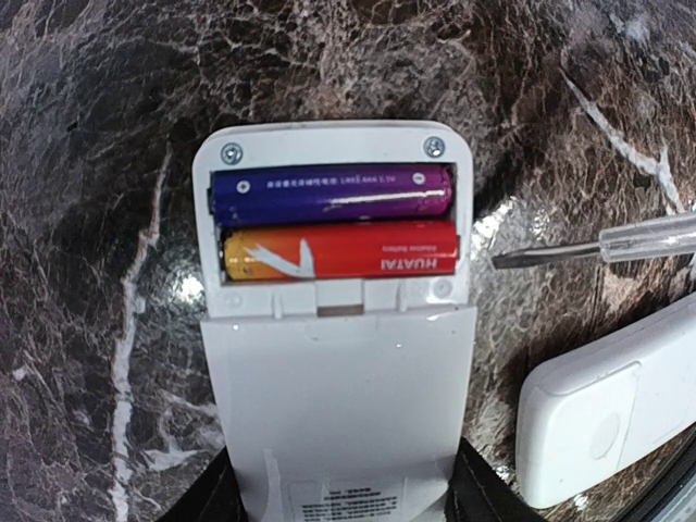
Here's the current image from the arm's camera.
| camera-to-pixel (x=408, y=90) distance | 74 millimeters |
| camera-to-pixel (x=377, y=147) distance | 62 millimeters |
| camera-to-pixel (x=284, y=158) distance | 62 millimeters |
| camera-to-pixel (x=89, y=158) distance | 72 millimeters |
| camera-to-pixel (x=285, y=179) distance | 62 millimeters |
